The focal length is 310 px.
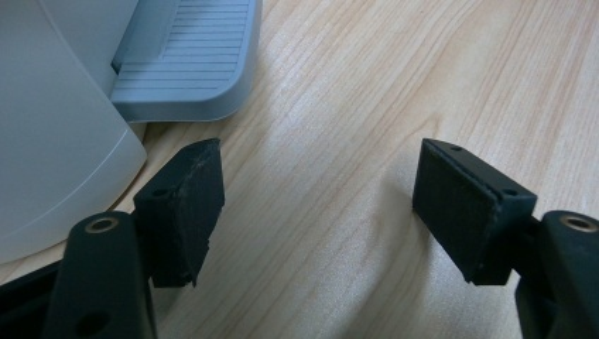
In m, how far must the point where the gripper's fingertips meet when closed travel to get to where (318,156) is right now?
0.006

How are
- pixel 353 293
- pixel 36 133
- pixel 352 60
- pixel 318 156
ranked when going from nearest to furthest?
pixel 36 133
pixel 353 293
pixel 318 156
pixel 352 60

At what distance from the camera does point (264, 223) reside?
0.334ft

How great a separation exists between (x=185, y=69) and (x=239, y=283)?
0.217 ft

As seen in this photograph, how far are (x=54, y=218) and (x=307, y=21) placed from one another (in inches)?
4.93

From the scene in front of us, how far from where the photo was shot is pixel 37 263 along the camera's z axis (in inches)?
3.45

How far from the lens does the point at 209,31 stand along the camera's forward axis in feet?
0.319

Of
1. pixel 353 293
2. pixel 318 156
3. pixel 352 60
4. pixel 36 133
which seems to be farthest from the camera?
pixel 352 60

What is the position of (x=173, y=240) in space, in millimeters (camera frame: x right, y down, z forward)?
(-28, 16, 67)

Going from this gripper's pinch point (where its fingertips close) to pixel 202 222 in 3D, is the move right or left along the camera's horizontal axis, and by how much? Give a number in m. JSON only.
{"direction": "left", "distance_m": 0.030}

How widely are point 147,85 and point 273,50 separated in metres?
0.065

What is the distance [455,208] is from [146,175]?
9.6cm

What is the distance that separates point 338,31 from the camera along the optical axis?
0.142 meters

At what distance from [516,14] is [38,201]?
0.668 feet

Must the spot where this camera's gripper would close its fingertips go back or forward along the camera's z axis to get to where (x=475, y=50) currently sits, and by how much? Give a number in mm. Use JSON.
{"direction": "forward", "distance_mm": 30}

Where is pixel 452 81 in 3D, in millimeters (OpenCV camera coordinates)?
(65, -38, 129)

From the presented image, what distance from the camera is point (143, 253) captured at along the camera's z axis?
6.4 cm

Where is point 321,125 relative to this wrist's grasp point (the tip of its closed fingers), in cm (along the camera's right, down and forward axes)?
(0.4, -1.3, 1.1)

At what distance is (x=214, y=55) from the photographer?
0.304 feet

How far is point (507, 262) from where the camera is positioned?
0.204 feet

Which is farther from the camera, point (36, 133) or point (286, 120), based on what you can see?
point (286, 120)

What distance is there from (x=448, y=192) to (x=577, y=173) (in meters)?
0.077

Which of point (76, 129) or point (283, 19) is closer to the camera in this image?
point (76, 129)

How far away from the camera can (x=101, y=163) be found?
85 millimetres

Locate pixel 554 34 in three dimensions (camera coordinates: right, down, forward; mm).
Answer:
(119, -63, 142)

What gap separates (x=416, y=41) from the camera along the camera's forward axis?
0.139m

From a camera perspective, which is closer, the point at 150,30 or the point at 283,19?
the point at 150,30
